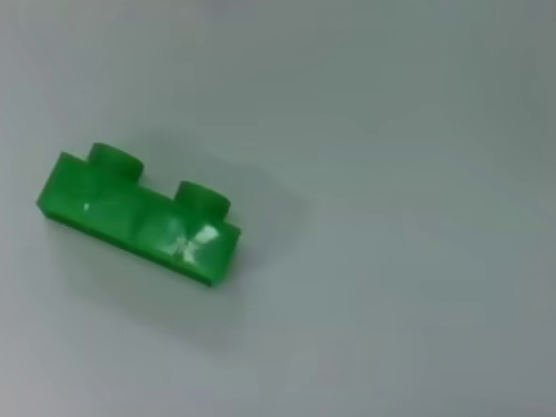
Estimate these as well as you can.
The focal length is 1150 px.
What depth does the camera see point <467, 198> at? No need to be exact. I'd estimate 0.20 m.
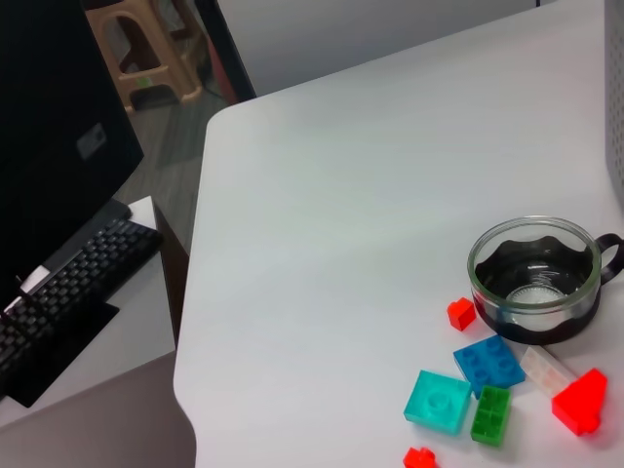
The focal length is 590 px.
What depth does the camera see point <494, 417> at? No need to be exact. I'd estimate 0.33 m.
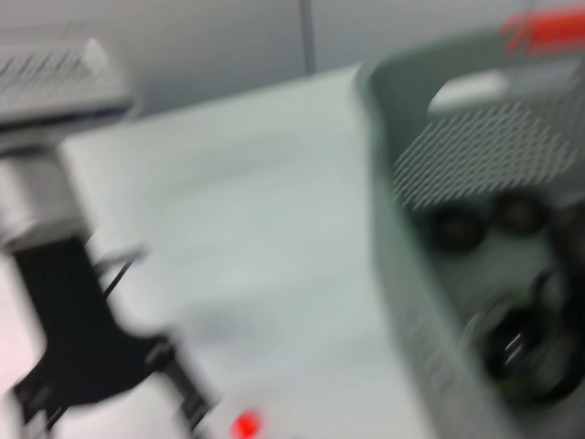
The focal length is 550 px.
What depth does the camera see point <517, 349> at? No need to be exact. I'd estimate 0.43 m.
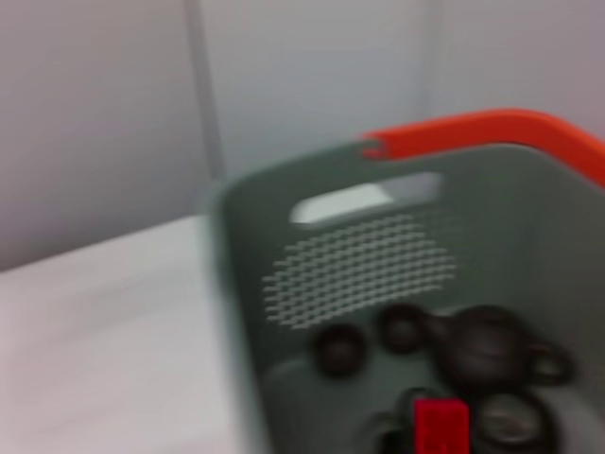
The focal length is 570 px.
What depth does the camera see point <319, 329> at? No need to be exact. I'd estimate 0.49 m.
